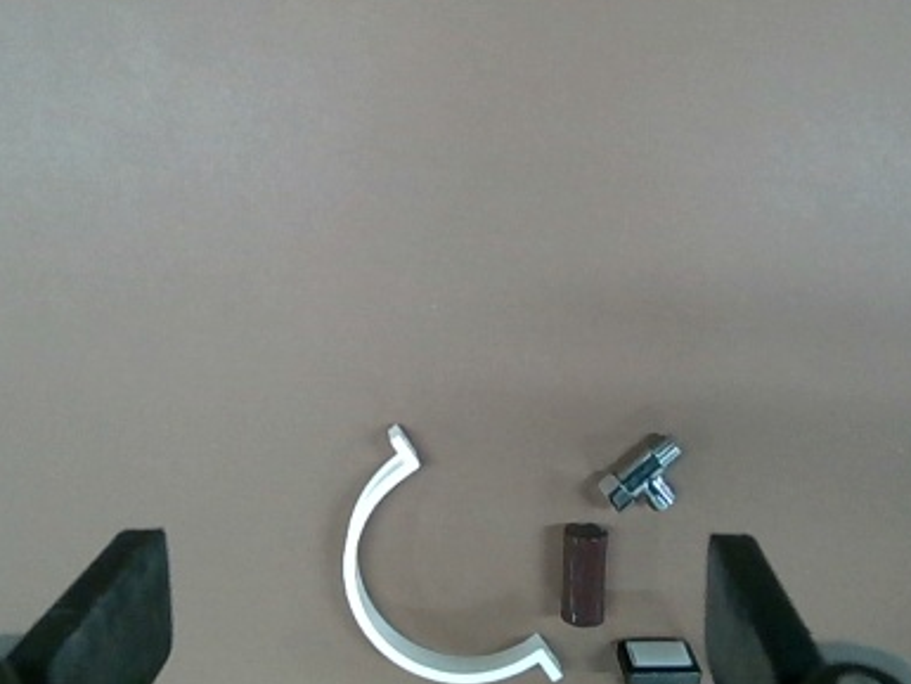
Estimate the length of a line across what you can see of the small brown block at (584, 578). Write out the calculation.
Real span ≈ 6.7 cm
Edge pixels: (584, 524), (584, 628)
Apparent span = 628 − 524 = 104 px
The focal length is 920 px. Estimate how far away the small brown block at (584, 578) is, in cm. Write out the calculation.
Depth = focal length × real span ÷ apparent span = 920 × 6.7 ÷ 104 = 59.3 cm
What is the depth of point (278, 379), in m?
0.598
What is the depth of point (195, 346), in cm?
59.2
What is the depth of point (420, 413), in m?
0.607
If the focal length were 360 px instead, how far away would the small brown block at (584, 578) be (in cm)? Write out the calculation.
Depth = focal length × real span ÷ apparent span = 360 × 6.7 ÷ 104 = 23.2 cm
